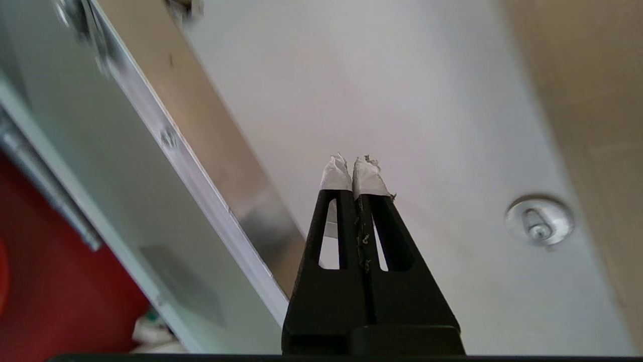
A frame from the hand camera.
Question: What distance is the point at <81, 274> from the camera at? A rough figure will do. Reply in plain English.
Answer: About 26 in.

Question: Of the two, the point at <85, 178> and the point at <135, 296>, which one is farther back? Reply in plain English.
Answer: The point at <135, 296> lies farther out.

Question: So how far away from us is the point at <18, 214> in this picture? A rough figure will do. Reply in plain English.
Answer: Roughly 24 in from the viewpoint.

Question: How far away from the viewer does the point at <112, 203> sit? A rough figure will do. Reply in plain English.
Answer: The camera is 21 in from the point at <112, 203>.

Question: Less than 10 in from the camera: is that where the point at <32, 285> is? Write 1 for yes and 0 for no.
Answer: 0

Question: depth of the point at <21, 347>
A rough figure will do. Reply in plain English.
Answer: Approximately 23 in.

